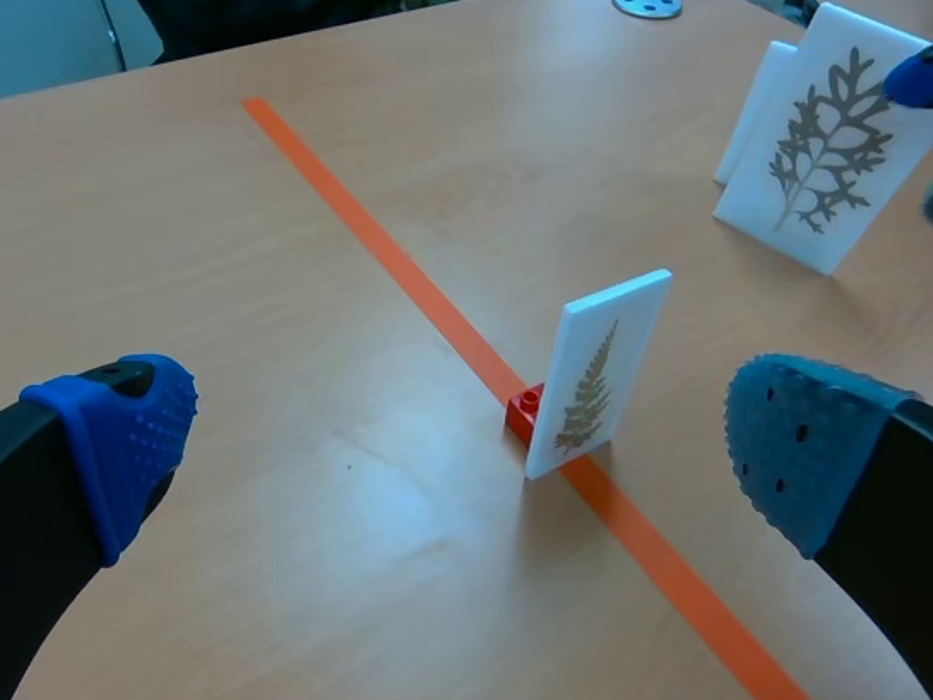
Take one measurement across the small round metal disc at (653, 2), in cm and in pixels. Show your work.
Real size ≈ 7.0 cm
Edge pixels: (613, 2), (680, 2)
Apparent size = 680 − 613 = 67 px
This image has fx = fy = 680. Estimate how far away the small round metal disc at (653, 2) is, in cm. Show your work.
Depth = focal length × real size / apparent size = 680 × 7.0 / 67 = 71.0 cm
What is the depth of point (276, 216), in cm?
44.9
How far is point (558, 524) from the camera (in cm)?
31.5
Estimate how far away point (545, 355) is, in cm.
38.1
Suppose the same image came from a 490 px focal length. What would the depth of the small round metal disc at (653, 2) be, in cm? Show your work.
Depth = focal length × real size / apparent size = 490 × 7.0 / 67 = 51.2 cm
